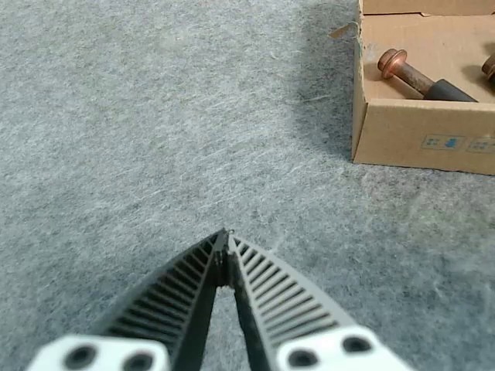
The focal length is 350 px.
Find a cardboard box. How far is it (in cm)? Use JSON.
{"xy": [445, 35], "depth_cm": 25.5}
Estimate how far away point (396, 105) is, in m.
0.165
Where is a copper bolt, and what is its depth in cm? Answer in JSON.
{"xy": [392, 65], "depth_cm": 22.8}
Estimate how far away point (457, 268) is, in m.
0.171
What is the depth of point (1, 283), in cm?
19.8
